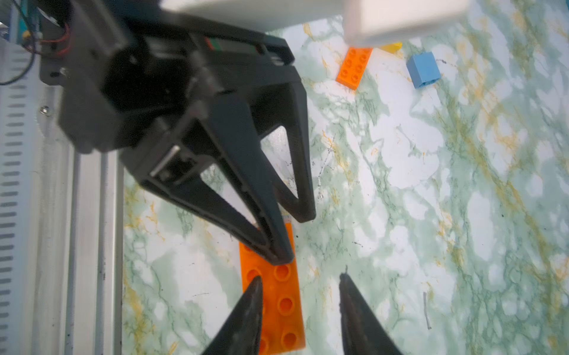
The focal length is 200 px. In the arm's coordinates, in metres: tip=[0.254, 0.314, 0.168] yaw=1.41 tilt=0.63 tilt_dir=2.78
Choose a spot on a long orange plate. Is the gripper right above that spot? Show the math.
Long orange plate: pixel (286, 304)
Spot straight below the gripper: (299, 275)
Error right in the picture ≈ -0.007 m
Error up in the picture ≈ -0.013 m
Picture right, in the arm's axes = (cos(yaw), sin(yaw)) = (cos(1.41), sin(1.41)) = (0.160, 0.987)
Picture up, in the arm's axes = (-sin(yaw), cos(yaw)) = (-0.987, 0.160)
Move = error right * picture right + error up * picture up = -0.007 * (0.160, 0.987) + (-0.013) * (-0.987, 0.160) = (0.012, -0.009) m
Goal = tip + move = (0.254, 0.314) + (0.012, -0.009) = (0.266, 0.305) m
Distance to move = sqrt(0.012^2 + (-0.009)^2) = 0.015 m
Lined up (within 0.02 m)? 0.015 < 0.02, so yes
